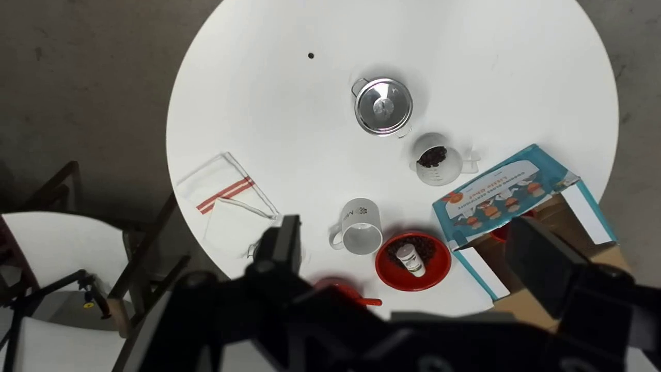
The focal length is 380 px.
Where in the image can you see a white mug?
(361, 227)

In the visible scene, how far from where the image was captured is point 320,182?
2.701 ft

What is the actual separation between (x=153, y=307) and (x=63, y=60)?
3.523 feet

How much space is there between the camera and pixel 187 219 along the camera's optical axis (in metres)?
0.890

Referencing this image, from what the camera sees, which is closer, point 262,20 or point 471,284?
point 262,20

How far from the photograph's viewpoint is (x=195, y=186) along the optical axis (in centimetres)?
84.5

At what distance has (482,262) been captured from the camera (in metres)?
0.691

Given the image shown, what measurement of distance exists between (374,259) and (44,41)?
1566mm

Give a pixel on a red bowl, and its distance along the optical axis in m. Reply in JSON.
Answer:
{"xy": [413, 261], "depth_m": 0.849}

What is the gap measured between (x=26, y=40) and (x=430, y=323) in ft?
6.474

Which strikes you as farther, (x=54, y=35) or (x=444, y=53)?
(x=54, y=35)

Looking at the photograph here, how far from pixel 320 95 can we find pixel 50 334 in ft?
4.886

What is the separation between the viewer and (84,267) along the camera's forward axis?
1.452 m

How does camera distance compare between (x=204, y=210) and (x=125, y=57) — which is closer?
(x=204, y=210)

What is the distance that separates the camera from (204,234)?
905mm

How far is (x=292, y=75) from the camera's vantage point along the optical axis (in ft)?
2.358

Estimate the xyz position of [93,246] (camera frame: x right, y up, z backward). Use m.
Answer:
(-0.876, -0.219, -1.398)

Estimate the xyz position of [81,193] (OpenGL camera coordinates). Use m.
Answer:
(-1.206, -0.030, -1.837)

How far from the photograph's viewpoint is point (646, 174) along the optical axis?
1626mm
